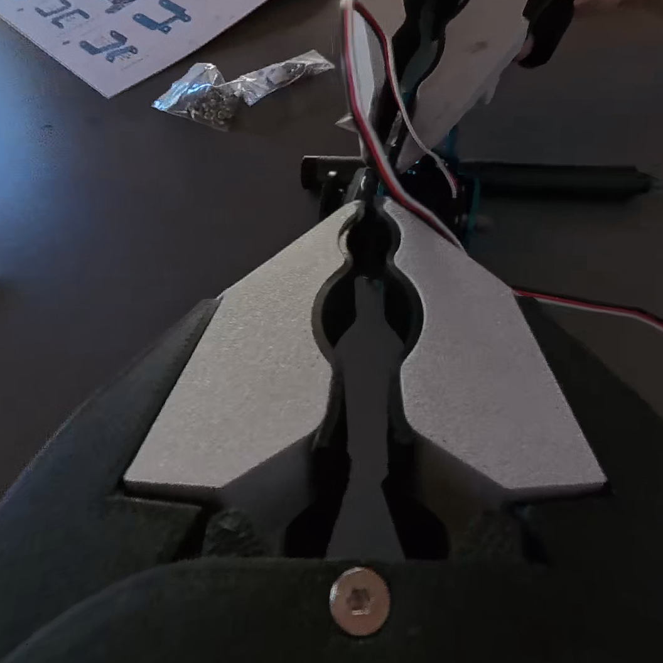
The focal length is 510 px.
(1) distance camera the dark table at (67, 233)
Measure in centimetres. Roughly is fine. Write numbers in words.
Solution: Twenty-five centimetres.
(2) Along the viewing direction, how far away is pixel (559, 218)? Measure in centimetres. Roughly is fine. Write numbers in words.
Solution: Twenty-two centimetres.
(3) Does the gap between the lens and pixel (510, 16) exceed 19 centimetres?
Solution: No.
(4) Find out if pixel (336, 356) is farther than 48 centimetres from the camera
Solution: No.
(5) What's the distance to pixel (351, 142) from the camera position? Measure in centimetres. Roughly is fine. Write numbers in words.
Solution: Twenty-six centimetres.
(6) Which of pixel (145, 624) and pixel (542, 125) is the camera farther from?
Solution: Pixel (542, 125).
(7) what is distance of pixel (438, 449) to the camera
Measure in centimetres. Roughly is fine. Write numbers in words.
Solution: Seven centimetres.
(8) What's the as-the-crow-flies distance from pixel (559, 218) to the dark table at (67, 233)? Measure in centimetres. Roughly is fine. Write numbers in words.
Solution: Twenty-four centimetres.
